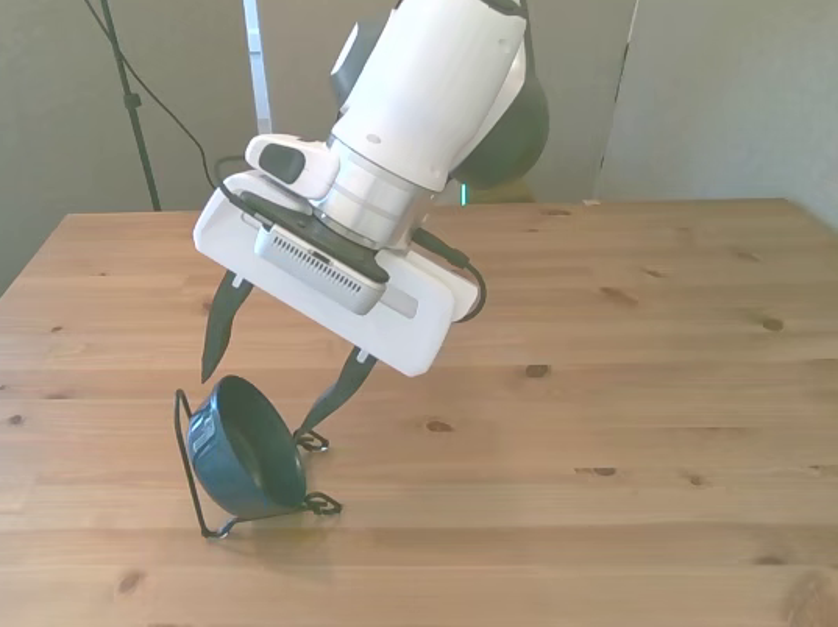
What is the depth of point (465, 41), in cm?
36.3
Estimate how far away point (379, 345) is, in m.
0.44
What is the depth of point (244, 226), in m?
0.44
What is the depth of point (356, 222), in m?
0.40
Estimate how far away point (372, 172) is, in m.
0.39
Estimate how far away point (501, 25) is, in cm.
36.7
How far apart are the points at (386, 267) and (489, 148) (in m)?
0.13
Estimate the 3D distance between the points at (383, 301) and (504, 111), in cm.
17.4
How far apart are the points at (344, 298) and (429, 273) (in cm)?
6.4
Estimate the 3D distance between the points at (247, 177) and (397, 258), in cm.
11.8
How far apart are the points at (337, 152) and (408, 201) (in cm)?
5.6
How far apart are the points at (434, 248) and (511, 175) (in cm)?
11.1
